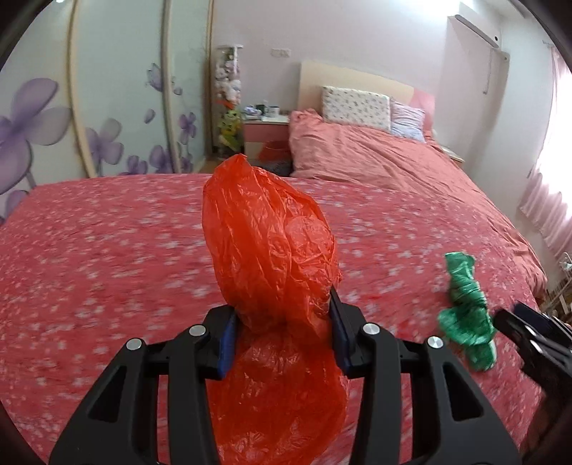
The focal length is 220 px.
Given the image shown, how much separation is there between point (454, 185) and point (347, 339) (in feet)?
5.07

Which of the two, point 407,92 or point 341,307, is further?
point 407,92

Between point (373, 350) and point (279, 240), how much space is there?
0.06m

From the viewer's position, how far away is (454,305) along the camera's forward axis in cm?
18.1

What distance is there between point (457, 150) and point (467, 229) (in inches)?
112.50

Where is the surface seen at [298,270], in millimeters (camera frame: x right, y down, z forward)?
(6, 16, 98)

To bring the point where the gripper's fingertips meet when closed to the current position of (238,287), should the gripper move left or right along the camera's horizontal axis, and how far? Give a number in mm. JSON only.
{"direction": "left", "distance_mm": 20}

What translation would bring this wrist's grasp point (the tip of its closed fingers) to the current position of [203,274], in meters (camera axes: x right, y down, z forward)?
(-0.077, 0.004, 0.065)

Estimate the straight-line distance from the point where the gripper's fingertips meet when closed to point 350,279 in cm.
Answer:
10.0

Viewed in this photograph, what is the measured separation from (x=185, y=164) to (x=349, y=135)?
1.32 metres

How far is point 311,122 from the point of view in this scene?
1597 mm

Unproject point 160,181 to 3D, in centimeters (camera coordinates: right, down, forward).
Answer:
(-21.0, -8.9, 32.2)

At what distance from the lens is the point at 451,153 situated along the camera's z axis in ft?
6.40

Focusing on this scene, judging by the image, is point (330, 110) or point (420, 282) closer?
point (420, 282)

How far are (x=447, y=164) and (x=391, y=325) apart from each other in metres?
1.90

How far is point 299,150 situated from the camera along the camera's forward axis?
1306 millimetres

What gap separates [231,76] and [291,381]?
7.094 feet

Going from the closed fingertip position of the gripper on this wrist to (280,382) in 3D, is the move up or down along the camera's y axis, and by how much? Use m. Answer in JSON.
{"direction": "down", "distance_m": 0.033}

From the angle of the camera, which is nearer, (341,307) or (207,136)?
(341,307)

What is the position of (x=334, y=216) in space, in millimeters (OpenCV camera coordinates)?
(63, -22, 280)

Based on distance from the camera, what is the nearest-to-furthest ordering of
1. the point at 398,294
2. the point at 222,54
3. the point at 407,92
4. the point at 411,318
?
the point at 411,318 < the point at 398,294 < the point at 222,54 < the point at 407,92

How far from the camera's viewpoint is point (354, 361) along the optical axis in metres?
0.06

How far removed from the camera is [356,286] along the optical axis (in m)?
0.20

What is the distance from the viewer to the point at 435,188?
101.7 centimetres

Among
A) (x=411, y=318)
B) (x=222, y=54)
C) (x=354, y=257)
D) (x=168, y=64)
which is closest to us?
(x=411, y=318)

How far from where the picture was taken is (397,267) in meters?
0.22

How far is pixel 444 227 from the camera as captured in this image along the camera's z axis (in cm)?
29.0
